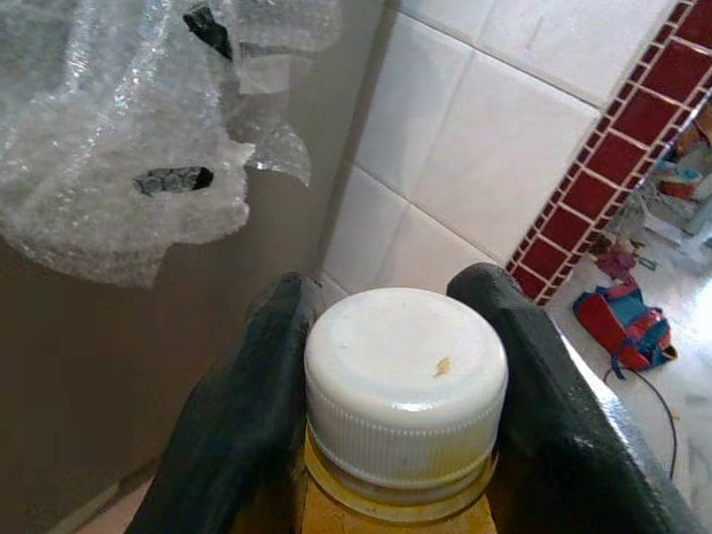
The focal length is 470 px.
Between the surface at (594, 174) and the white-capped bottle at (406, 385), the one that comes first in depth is the white-capped bottle at (406, 385).
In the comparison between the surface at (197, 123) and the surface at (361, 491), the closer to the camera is the surface at (361, 491).
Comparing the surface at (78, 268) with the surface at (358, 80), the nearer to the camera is the surface at (78, 268).
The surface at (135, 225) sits 11.6 inches from the camera.
